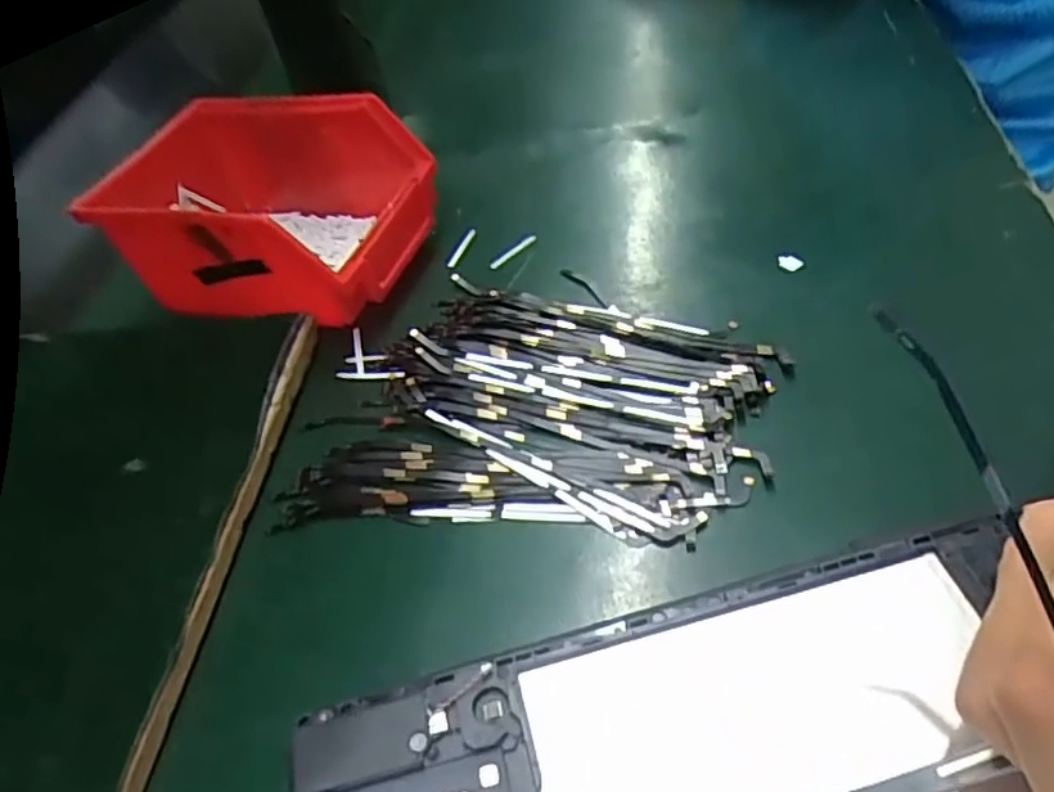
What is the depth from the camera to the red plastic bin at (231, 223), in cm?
39.0
